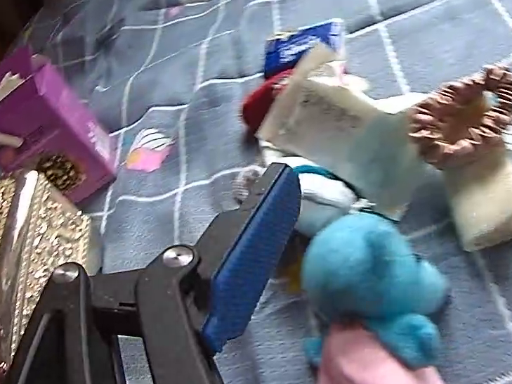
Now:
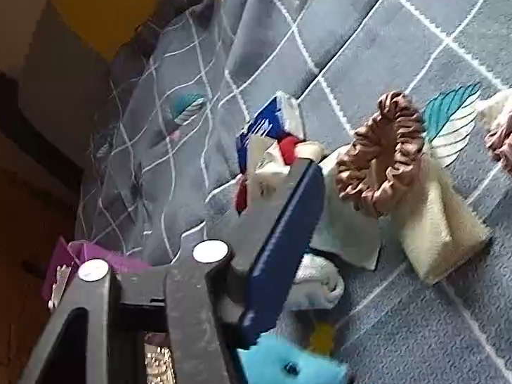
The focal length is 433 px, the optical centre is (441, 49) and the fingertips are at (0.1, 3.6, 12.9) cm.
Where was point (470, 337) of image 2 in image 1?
[493, 311]
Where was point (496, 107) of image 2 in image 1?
out of view
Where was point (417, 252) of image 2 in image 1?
[473, 215]
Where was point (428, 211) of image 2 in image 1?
[501, 180]
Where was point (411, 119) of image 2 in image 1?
out of view
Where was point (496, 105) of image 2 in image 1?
out of view
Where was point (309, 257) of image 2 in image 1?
[340, 183]
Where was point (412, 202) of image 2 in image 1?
[480, 168]
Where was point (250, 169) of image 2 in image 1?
[297, 74]
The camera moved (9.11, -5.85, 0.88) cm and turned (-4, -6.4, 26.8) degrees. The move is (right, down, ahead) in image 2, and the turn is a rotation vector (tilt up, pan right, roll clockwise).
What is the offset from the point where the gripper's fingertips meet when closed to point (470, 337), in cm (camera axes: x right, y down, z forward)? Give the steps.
Match in image 1: (493, 311)
Lens distortion: too large to triangulate
Depth ≈ 19.1 cm
Right of the camera ≈ 1.6 cm
Down from the camera ≈ 15.2 cm
Offset = (right, down, depth) − fingertips = (1.6, 15.2, 19.1) − (0.1, 3.6, 12.9) = (1.5, 11.6, 6.2) cm
Would the fingertips close on that exact spot? no
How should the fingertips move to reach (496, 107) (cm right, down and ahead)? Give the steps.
Match in image 1: out of view, so can't triangulate
Depth ≈ 22.1 cm
Right of the camera = (x − centre x) × depth / focal length = (496 − 441) × 22.1 / 433 = 2.8 cm
Down from the camera = (y − centre y) × depth / focal length = (107 − 49) × 22.1 / 433 = 3.0 cm
Offset = (right, down, depth) − fingertips = (2.8, 3.0, 22.1) − (0.1, 3.6, 12.9) = (2.7, -0.6, 9.2) cm
Would the fingertips close on that exact spot? no
